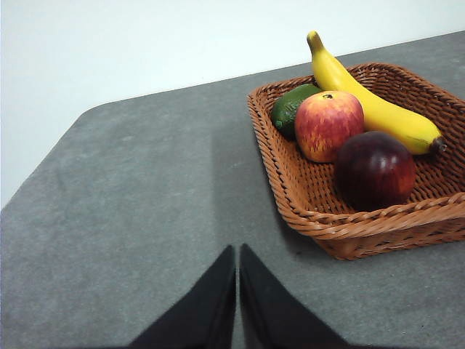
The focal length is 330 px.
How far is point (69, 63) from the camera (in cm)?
65.9
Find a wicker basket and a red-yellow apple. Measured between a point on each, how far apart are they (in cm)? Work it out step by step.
Wicker basket: pixel (430, 218), depth ≈ 20.1 cm
Red-yellow apple: pixel (330, 115), depth ≈ 31.4 cm
Difference across the image ≈ 8.7 cm
Depth difference = 31.4 - 20.1 = 11.3 cm
Straight-line distance = √(difference across the image² + depth difference²) = √(8.7² + 11.3²) = 14.3 cm
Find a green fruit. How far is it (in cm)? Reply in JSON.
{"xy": [286, 105], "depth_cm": 38.3}
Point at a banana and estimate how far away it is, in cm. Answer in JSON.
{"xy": [415, 131], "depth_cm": 30.8}
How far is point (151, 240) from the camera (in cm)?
31.4
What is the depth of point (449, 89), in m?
0.476
